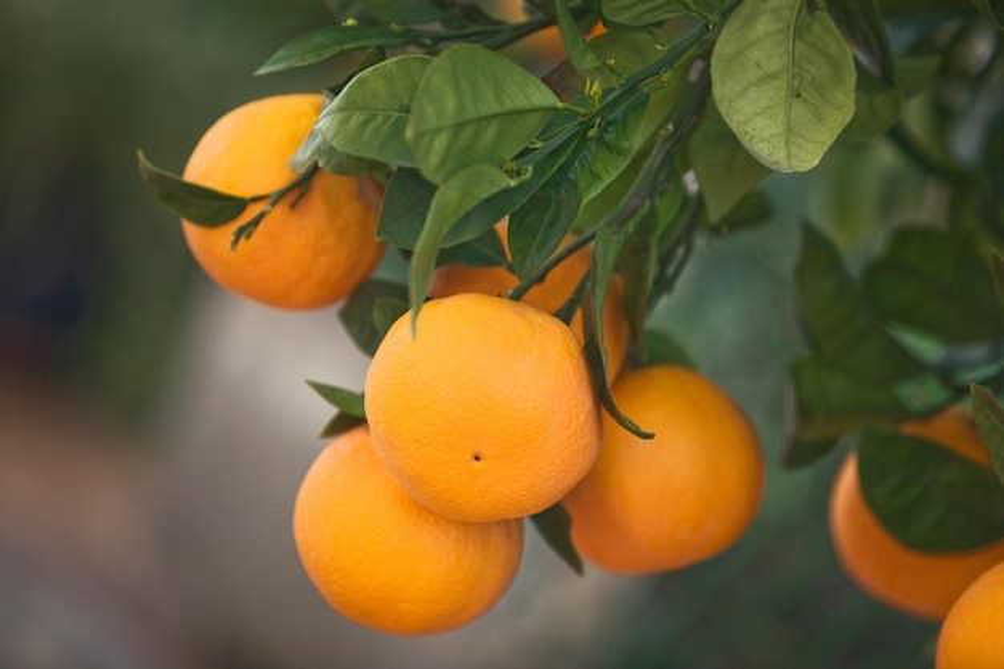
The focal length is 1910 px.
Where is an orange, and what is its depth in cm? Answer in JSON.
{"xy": [483, 408], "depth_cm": 57.5}
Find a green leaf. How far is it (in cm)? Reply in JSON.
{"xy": [445, 218], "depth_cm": 52.7}
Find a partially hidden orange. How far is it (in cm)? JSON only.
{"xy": [395, 547], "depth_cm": 63.1}
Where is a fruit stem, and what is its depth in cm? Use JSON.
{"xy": [273, 202], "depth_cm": 65.3}
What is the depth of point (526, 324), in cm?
58.7
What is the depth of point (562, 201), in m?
0.594
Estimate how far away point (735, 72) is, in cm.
60.0
